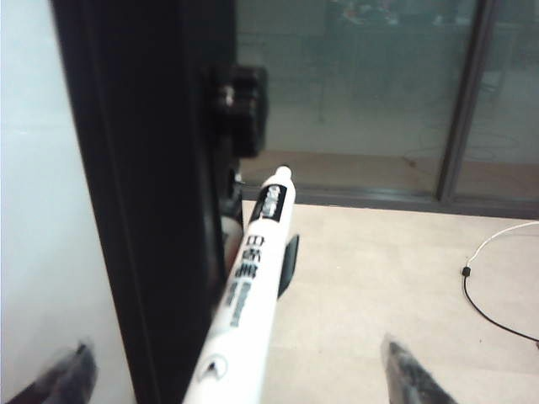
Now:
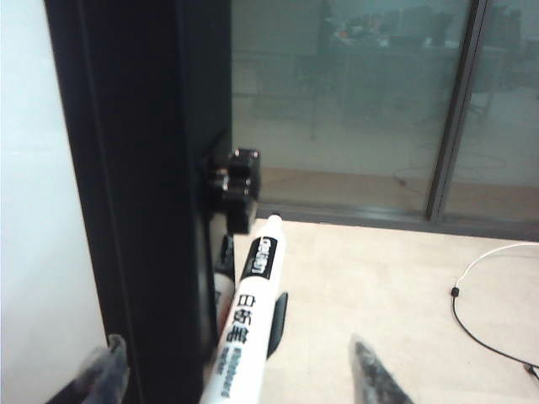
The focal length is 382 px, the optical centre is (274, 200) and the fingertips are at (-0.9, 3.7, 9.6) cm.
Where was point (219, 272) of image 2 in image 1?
[226, 215]
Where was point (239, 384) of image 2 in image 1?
[249, 316]
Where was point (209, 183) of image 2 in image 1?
[211, 102]
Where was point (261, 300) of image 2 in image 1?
[271, 240]
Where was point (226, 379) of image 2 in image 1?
[235, 310]
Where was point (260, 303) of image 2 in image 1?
[270, 244]
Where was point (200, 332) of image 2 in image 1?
[207, 270]
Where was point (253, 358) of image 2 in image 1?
[263, 294]
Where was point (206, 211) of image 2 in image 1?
[210, 137]
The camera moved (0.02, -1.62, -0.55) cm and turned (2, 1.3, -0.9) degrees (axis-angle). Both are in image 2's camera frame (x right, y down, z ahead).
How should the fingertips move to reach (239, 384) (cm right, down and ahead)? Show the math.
Same point in image 1: (249, 316)
Lens distortion: small
With the camera's turn undone = (249, 316) rotated by (-2, -1.3, 0.9) degrees = (238, 330)
Shift in y = 330 - 384 = -54 px
Pixels from centre = 330 - 200 = 130 px
Depth = (focal length * move down - pixels from centre * move ahead) / shift = (382 * (-1.62) - 130 * (-0.55)) / (-54) = (-618.84 - (-71.5)) / (-54) = -547.34 / (-54) = 10.1 cm
Right of the camera = (x - centre x) * depth / focal length = (239 - 274) * 10.1 / 382 = -0.9 cm
Down from the camera = (y - centre y) * depth / focal length = (384 - 200) * 10.1 / 382 = 4.9 cm
Offset = (right, down, depth) - fingertips = (-0.9, 4.9, 10.1) - (-0.9, 3.7, 9.6) = (0.0, 1.2, 0.5) cm
Between the fingers? maybe
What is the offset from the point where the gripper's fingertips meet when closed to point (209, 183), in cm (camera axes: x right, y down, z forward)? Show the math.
Same point in image 1: (211, 102)
Lens distortion: small
With the camera's turn undone = (211, 102) rotated by (-2, -1.3, 0.9) degrees = (204, 115)
Shift in y = 115 - 183 = -68 px
Pixels from centre = 115 - 200 = -85 px
Depth = (focal length * move down - pixels from centre * move ahead) / shift = (382 * (-1.62) - (-85) * (-0.55)) / (-68) = (-618.84 - 46.75) / (-68) = -665.59 / (-68) = 9.8 cm
Right of the camera = (x - centre x) * depth / focal length = (209 - 274) * 9.8 / 382 = -1.7 cm
Down from the camera = (y - centre y) * depth / focal length = (183 - 200) * 9.8 / 382 = -0.4 cm
Offset = (right, down, depth) - fingertips = (-1.7, -0.4, 9.8) - (-0.9, 3.7, 9.6) = (-0.8, -4.1, 0.2) cm
Between the fingers? no
